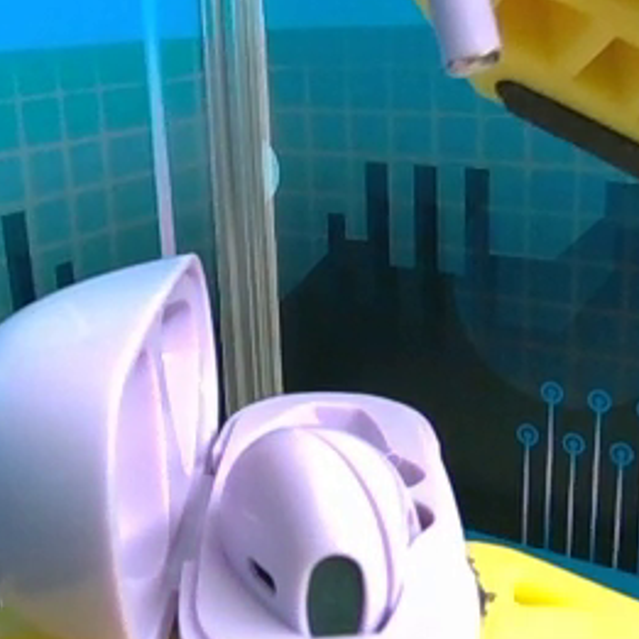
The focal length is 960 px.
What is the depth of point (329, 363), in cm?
83.7
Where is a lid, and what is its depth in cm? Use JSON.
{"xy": [82, 414], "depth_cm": 6.2}
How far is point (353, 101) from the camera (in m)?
0.76
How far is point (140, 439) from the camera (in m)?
0.07
